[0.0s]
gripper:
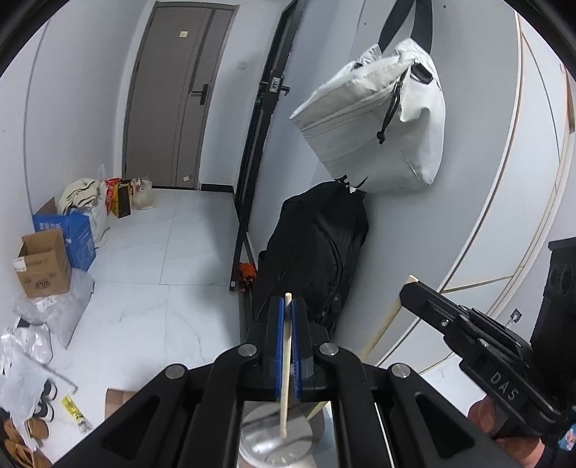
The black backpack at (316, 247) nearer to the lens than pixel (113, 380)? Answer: Yep
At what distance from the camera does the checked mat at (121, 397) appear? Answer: Estimated at 19.5 inches.
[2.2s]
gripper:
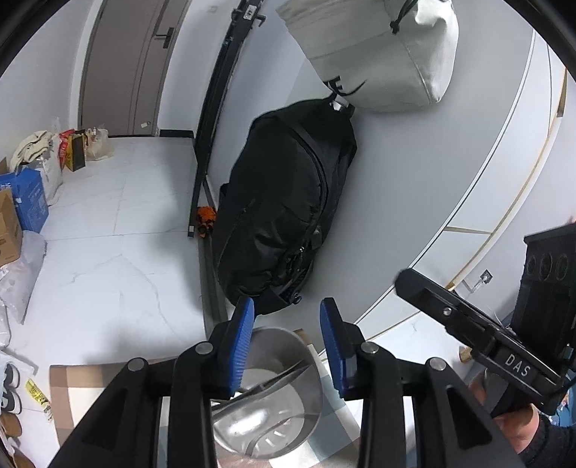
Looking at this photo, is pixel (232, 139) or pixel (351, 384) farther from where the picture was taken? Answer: Pixel (232, 139) is more distant.
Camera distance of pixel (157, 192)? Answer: Depth: 47.8 inches.
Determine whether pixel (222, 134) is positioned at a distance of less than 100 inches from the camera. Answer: Yep
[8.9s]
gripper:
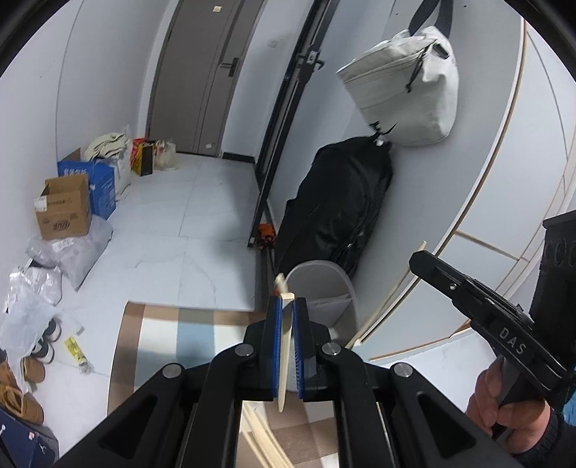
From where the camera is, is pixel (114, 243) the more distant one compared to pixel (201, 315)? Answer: Yep
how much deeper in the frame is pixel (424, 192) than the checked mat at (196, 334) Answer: About 3.4 inches further away.
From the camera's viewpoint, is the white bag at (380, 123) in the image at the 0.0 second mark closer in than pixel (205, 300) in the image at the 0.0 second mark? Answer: Yep
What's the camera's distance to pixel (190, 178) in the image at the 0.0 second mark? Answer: Approximately 87.3 inches.
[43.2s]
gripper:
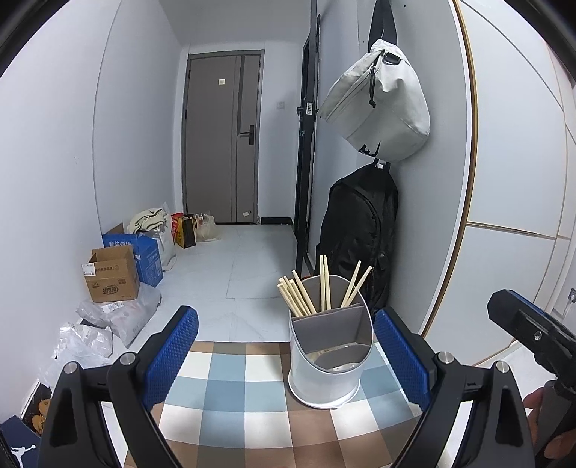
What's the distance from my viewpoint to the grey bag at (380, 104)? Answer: 14.8 inches.
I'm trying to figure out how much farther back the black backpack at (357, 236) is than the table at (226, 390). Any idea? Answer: 7.7 inches farther.
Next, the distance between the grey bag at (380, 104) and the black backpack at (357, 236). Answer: Roughly 11.2 inches in a straight line.
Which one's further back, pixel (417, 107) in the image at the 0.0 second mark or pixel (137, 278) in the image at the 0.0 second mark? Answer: Probably pixel (137, 278) in the image at the 0.0 second mark.
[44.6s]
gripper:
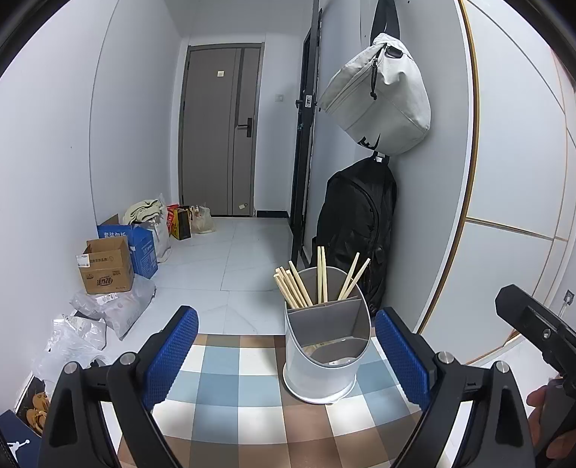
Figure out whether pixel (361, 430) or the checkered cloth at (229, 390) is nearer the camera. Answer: Closer: pixel (361, 430)
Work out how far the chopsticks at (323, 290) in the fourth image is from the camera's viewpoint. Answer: Close to 12.5 inches.
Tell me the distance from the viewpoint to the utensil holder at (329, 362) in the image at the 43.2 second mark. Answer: Estimated at 10.2 inches.
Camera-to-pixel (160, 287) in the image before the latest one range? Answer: 49.4 inches from the camera.
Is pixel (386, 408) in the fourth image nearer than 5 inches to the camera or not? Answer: Nope
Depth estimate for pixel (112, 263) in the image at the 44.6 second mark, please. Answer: About 32.8 inches from the camera.
